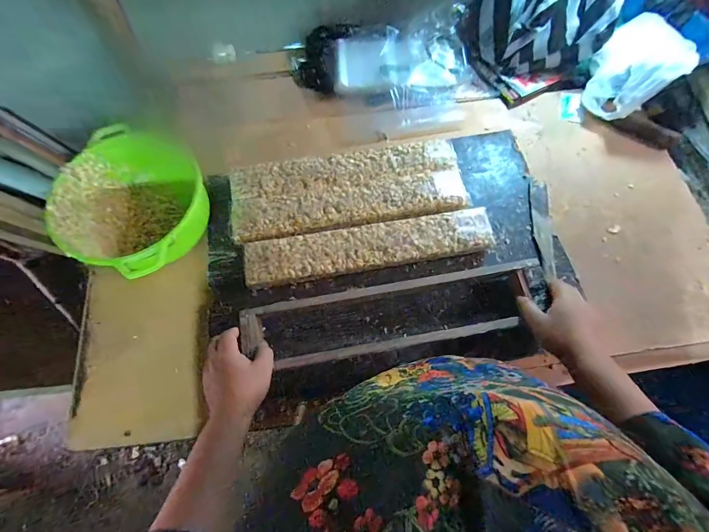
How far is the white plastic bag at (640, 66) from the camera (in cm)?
58.2
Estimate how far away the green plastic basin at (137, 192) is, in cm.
50.5
